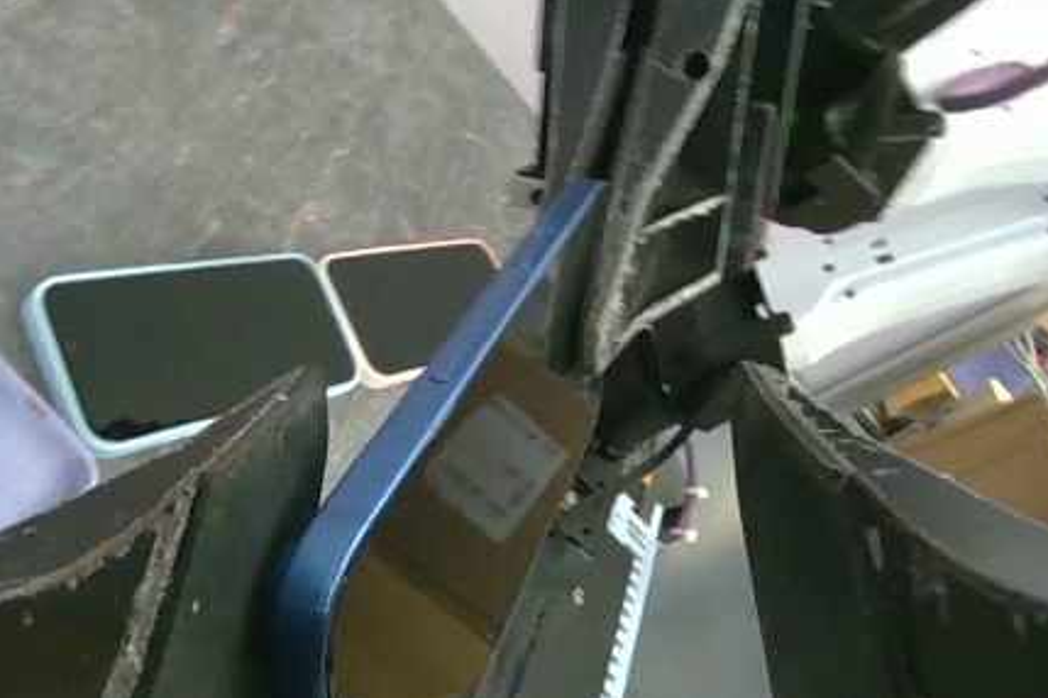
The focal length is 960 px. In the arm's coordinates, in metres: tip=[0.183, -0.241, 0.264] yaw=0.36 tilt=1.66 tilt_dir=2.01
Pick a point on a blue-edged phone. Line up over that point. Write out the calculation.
Blue-edged phone: at (316, 569)
Spot straight below the gripper: (465, 430)
Error right in the picture ≈ -0.026 m
Error up in the picture ≈ -0.038 m
Picture right, in the arm's axes = (cos(yaw), sin(yaw)) = (cos(0.36), sin(0.36)) = (0.936, 0.352)
Picture up, in the arm's axes = (-sin(yaw), cos(yaw)) = (-0.352, 0.936)
Move = error right × picture right + error up × picture up = -0.026 × (0.936, 0.352) + (-0.038) × (-0.352, 0.936) = (-0.011, -0.045) m
Target = tip + move = (0.183, -0.241) + (-0.011, -0.045) = (0.172, -0.286) m
Distance to move = √((-0.011)² + (-0.045)²) = 0.046 m
Lined up already (within 0.02 m)? 0.046 ≥ 0.02, so no
